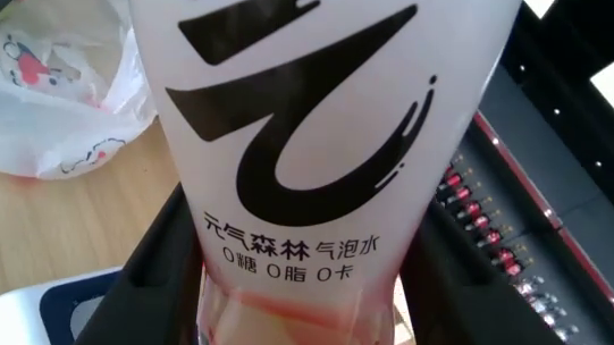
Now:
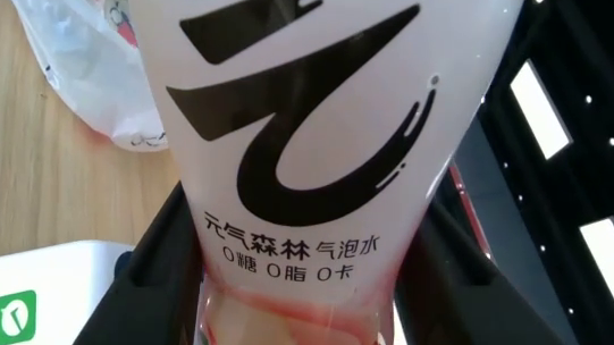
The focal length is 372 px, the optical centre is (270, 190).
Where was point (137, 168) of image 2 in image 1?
[82, 191]
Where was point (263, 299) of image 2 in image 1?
on the gripper
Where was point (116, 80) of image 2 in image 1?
[18, 123]
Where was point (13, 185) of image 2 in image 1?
out of view
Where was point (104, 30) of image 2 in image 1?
out of view
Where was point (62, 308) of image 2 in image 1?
out of view
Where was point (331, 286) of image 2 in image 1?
moved
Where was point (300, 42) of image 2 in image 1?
on the gripper
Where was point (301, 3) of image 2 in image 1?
on the gripper
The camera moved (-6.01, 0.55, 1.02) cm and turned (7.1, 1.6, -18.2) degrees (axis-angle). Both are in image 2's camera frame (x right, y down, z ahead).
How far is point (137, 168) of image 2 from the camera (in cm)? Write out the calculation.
Match in image 1: (82, 191)
Lens distortion: small
Without the rotation = (82, 191) rotated by (-7.1, -1.6, 18.2) degrees = (71, 175)
Shift in x = 71 - 137 = -66 px
Pixels from centre = 71 - 270 = -199 px
Depth = (focal length * move right - pixels from centre * move ahead) / shift = (372 * (-6.01) - (-199) * 1.02) / (-66) = (-2235.72 - (-202.98)) / (-66) = -2032.74 / (-66) = 30.8 cm
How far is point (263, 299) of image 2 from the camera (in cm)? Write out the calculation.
Match in image 1: it moves with the camera, so can't triangulate
Depth ≈ 8.8 cm
